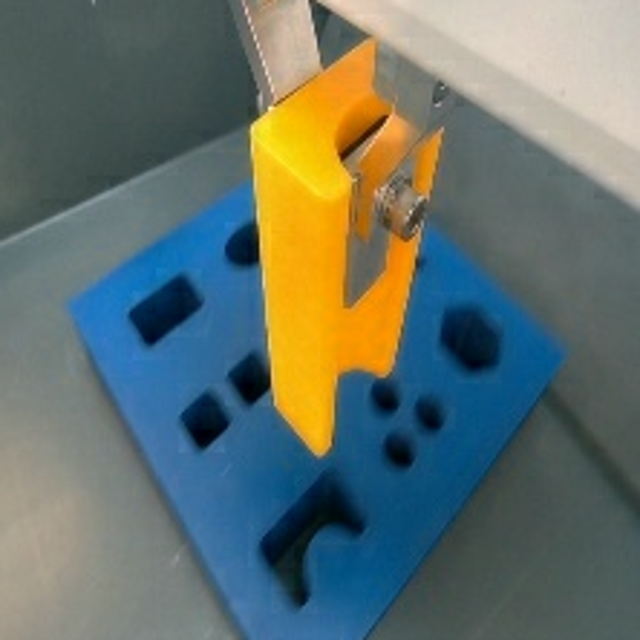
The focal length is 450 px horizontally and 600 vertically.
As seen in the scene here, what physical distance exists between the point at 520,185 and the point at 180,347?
26.5 centimetres

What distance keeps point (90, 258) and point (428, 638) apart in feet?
1.08

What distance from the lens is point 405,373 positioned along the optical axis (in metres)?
0.27

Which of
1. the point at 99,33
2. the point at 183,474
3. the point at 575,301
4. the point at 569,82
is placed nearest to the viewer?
the point at 569,82

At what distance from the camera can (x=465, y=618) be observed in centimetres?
25.7

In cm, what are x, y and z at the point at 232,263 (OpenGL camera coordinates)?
(-6.4, 3.1, -32.8)

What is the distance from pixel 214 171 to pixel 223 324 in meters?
0.19

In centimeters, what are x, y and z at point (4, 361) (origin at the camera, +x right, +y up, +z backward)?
(-22.9, -2.3, -31.7)

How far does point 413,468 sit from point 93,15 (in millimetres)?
352

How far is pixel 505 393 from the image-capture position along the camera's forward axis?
0.895ft

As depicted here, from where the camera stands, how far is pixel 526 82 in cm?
6.8

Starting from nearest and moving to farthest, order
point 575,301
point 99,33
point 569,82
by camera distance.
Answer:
point 569,82 → point 575,301 → point 99,33

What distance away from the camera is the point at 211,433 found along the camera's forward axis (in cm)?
28.0

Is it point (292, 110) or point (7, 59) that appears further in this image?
point (7, 59)

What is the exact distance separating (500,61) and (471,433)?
21.3 cm

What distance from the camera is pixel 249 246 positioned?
0.34 metres

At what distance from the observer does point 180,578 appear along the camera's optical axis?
0.26 m

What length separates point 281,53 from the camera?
0.12m

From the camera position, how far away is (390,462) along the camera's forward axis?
0.27 metres

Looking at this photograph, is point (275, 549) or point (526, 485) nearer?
point (275, 549)

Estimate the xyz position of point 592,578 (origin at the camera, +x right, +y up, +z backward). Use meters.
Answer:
(0.167, -0.118, -0.273)

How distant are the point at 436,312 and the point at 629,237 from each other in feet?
0.45
